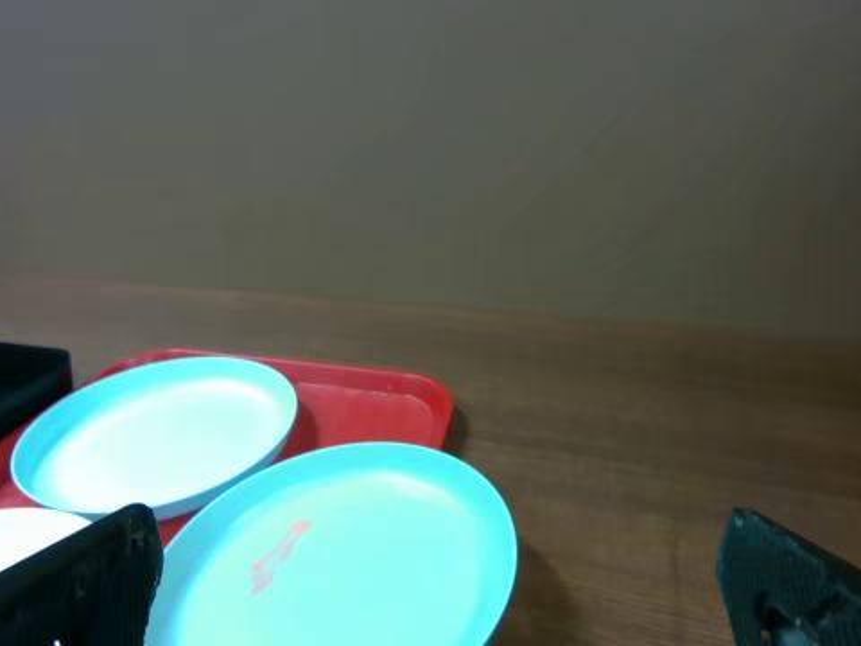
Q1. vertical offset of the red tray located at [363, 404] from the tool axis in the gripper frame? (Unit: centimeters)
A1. Move 18.2 cm down.

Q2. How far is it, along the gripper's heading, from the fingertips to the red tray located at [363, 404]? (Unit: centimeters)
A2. 32.1 cm or so.

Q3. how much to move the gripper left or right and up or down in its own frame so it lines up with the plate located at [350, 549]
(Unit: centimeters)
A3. You'd move 5.0 cm to the left and 17.5 cm down.

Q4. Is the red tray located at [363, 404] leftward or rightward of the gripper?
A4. My answer: left.

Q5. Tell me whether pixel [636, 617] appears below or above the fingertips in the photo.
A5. In the photo, pixel [636, 617] is below the fingertips.

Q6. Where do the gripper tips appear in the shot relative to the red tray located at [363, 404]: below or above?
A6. In the shot, the gripper tips are below the red tray located at [363, 404].

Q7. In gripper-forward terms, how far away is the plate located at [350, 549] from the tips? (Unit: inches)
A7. Approximately 6.5 in.

